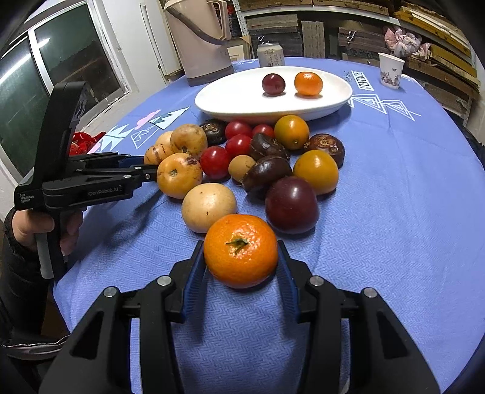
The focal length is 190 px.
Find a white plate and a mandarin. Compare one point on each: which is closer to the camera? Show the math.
White plate: at (236, 96), depth ~ 31.3 cm
Mandarin: at (239, 244), depth ~ 9.7 cm
Depths: 9.7 < 31.3
Answer: mandarin
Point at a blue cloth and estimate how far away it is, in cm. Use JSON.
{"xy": [384, 196], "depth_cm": 12.9}
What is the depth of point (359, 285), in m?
0.095
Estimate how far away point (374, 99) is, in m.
0.243
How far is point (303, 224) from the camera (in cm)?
11.5
